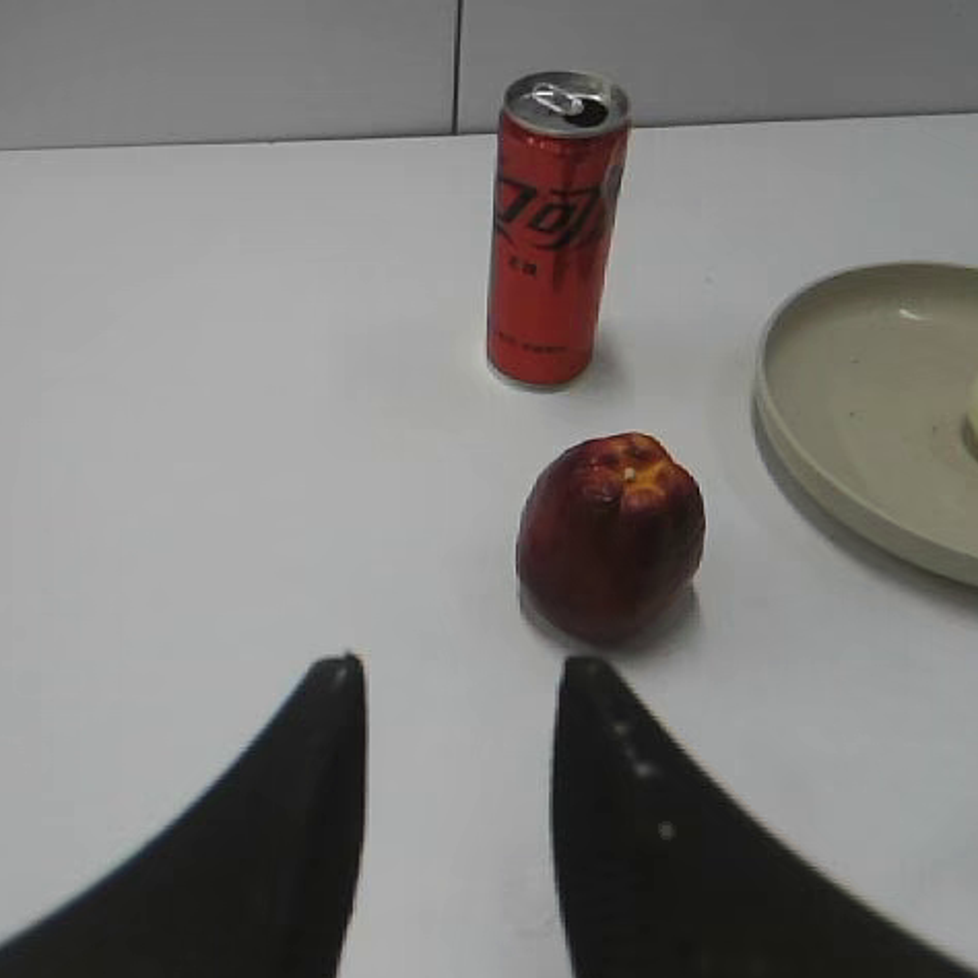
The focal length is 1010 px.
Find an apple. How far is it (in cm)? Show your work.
Position in the image: (613, 537)
Opposite edges: (538, 611), (682, 467)
Apparent size = sqrt((682 - 538)^2 + (611 - 467)^2) = 204 px
Actual size ≈ 7.3 cm
Distance from the camera = focal length * actual size / apparent size = 1010 * 7.3 / 204 = 36.1 cm
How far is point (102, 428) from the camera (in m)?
0.462
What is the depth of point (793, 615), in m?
0.383
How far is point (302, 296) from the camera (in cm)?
53.0
